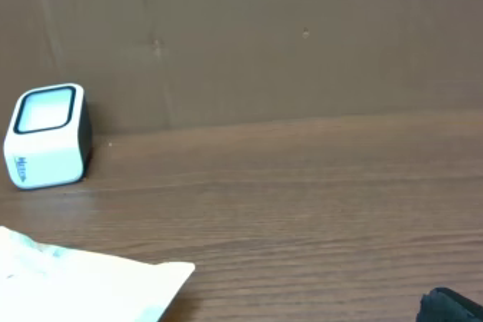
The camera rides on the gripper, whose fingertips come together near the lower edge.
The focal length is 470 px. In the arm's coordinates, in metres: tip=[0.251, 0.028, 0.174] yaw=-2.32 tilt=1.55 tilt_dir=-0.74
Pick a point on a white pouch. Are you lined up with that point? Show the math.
White pouch: at (70, 304)
Where the gripper would land if lowered vertically: below the picture
Error right in the picture ~ -0.118 m
Error up in the picture ~ 0.176 m
Picture right, in the arm's axes = (cos(yaw), sin(yaw)) = (cos(-2.32), sin(-2.32)) = (-0.681, -0.732)
Picture up, in the arm's axes = (-sin(yaw), cos(yaw)) = (0.732, -0.681)
Move = error right * picture right + error up * picture up = -0.118 * (-0.681, -0.732) + 0.176 * (0.732, -0.681) = (0.209, -0.033) m
Target = tip + move = (0.251, 0.028) + (0.209, -0.033) = (0.460, -0.005) m
Distance to move = sqrt(0.209**2 + (-0.033)**2) = 0.212 m
Lined up (within 0.02 m)? 0.212 >= 0.02, so no
